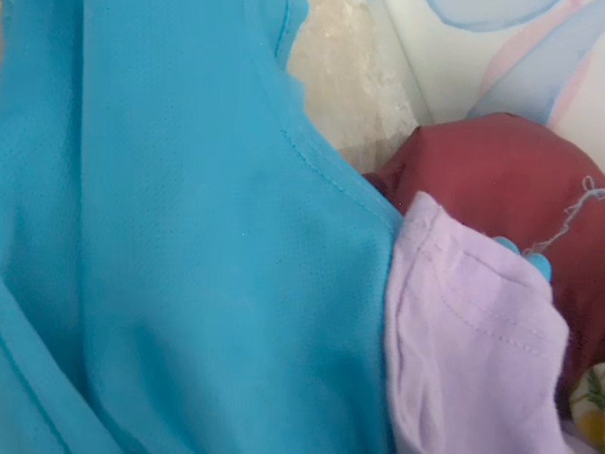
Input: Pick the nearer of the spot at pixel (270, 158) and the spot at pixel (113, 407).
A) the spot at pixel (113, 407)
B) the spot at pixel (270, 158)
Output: A)
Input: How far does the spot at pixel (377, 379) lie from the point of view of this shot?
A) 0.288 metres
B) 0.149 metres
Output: B)
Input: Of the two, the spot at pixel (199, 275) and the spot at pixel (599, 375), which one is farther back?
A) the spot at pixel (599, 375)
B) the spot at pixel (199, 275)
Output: A)
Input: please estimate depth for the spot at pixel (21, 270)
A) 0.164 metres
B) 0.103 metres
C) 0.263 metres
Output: B)
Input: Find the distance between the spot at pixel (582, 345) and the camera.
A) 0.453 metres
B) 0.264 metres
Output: B)
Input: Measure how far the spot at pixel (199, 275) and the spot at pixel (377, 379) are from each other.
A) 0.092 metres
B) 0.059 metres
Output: B)
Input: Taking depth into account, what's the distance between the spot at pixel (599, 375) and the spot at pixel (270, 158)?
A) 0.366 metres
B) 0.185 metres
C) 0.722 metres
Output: B)
